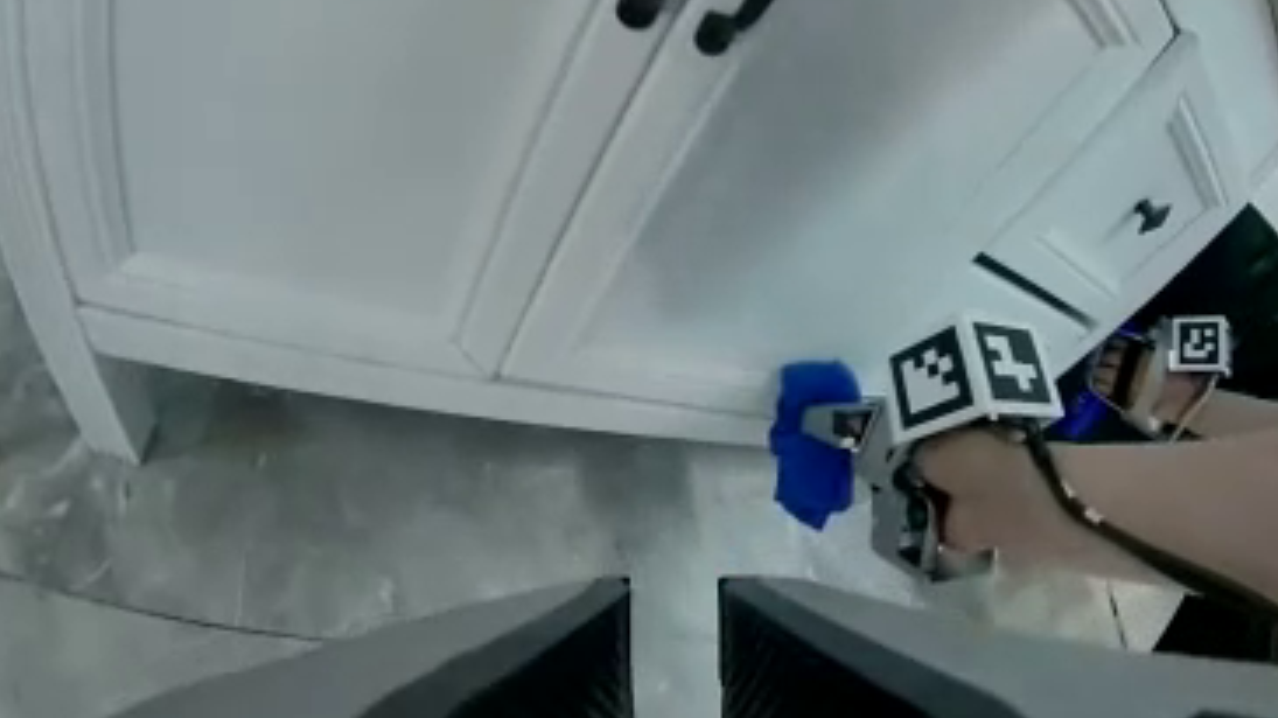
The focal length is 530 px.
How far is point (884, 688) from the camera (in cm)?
6.5
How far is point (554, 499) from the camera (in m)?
0.536
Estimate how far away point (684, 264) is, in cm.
33.4
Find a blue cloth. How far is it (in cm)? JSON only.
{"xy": [814, 488], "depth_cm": 42.3}
